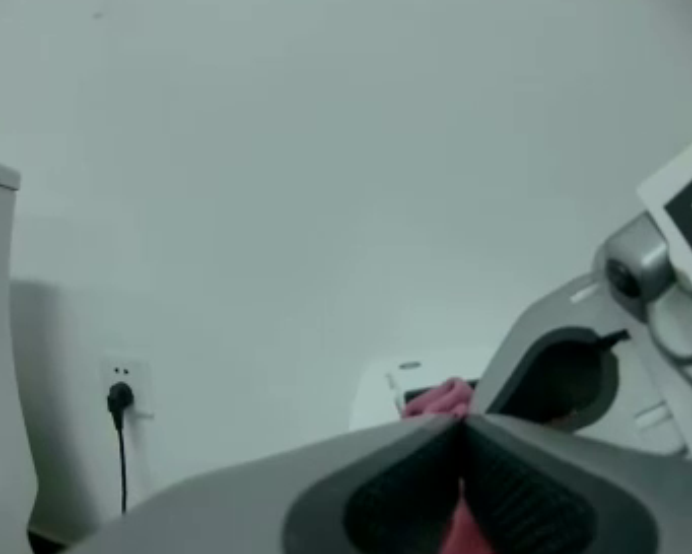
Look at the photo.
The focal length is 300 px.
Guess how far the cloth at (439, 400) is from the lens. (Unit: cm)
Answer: 15.1 centimeters.
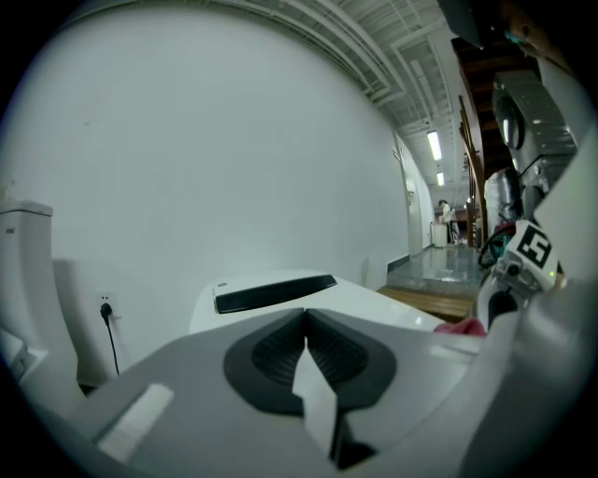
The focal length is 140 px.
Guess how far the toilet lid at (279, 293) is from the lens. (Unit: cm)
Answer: 28.2 centimeters.
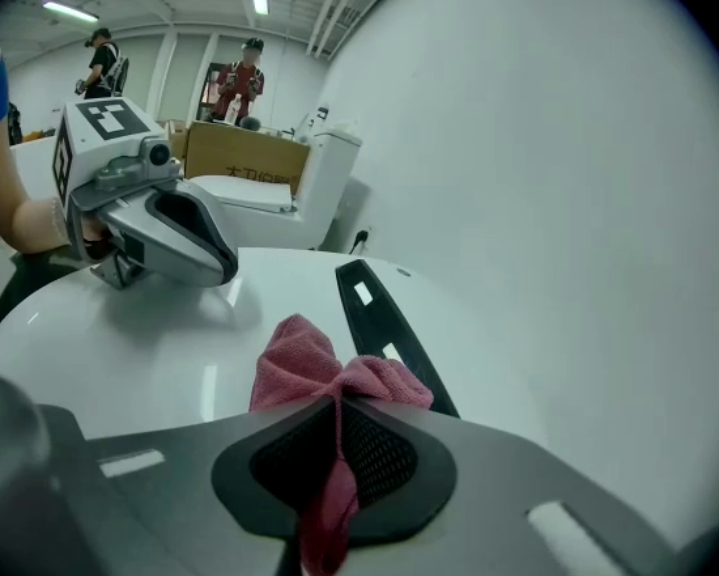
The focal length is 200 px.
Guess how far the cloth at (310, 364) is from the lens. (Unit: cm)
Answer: 11.4 centimeters.
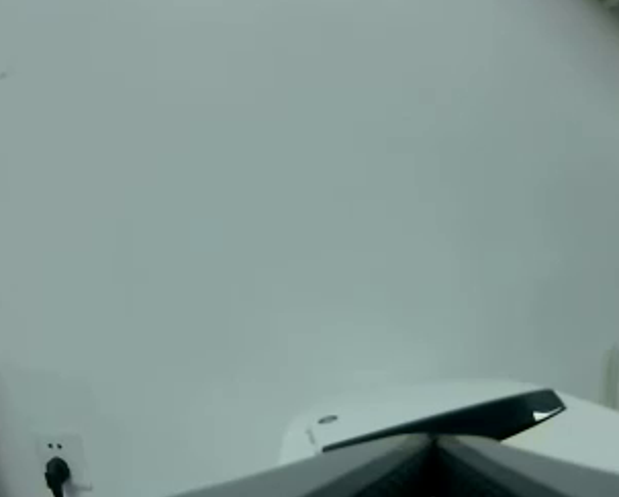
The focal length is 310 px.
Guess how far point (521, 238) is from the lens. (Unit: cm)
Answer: 57.6 centimeters.
